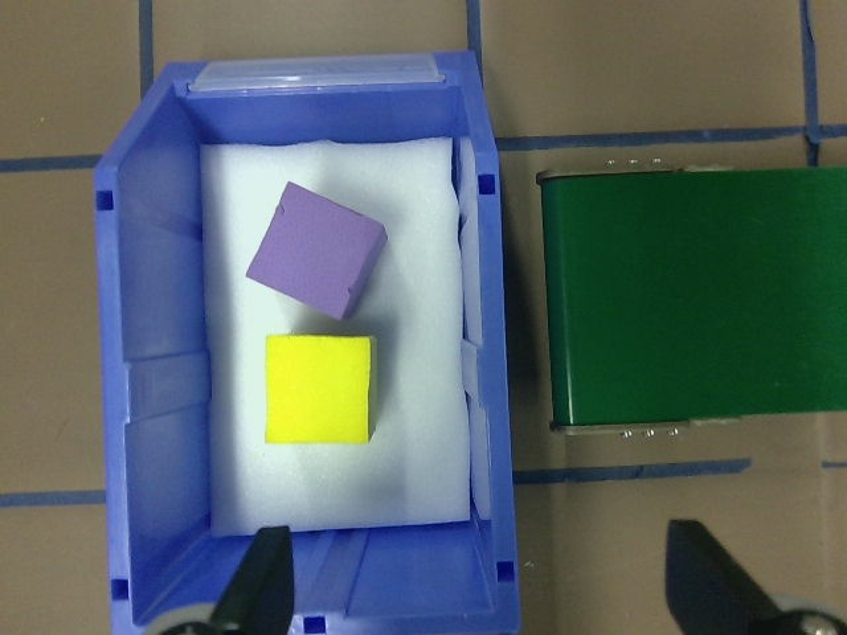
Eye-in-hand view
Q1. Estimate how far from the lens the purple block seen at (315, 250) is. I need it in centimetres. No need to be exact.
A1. approx. 35 centimetres

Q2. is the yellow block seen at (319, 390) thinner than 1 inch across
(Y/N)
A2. N

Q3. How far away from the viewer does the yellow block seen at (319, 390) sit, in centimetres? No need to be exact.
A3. approx. 35 centimetres

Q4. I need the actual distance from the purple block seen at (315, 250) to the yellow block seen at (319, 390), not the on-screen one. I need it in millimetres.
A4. approx. 80 millimetres

